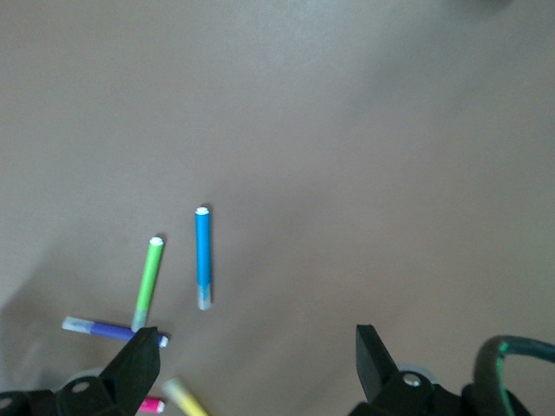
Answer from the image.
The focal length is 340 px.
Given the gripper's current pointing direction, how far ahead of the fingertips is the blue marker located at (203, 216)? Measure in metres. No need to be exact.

About 0.23m, forward only.

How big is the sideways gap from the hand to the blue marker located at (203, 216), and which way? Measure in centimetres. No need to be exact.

7cm to the left, more or less.

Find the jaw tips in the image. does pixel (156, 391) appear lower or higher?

Pixel (156, 391) is lower in the image.

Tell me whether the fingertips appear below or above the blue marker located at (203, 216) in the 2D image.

In the 2D image, the fingertips are below the blue marker located at (203, 216).

